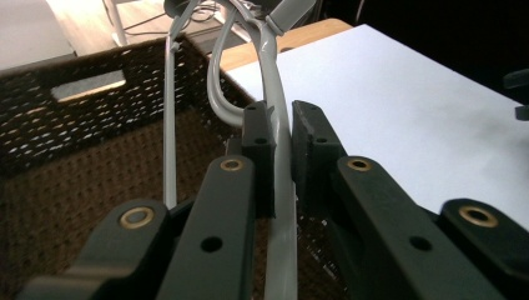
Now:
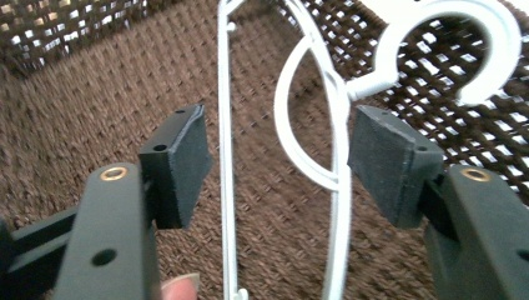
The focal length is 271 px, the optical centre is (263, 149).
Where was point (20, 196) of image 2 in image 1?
out of view
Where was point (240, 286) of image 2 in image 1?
out of view
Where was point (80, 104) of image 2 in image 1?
[47, 200]
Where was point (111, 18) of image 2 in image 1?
[91, 135]
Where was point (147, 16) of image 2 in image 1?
[119, 135]
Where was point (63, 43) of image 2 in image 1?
[48, 151]
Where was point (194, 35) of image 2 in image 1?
[150, 150]
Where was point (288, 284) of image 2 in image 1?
out of view
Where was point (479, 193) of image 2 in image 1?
on the gripper
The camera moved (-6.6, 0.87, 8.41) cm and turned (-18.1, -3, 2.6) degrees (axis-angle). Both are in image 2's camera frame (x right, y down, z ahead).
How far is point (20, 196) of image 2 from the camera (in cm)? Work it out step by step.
In image 1: out of view, so can't triangulate
Estimated depth ~ 15.0 cm
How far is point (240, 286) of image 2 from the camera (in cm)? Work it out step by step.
In image 1: out of view, so can't triangulate
Estimated depth ~ 18.6 cm
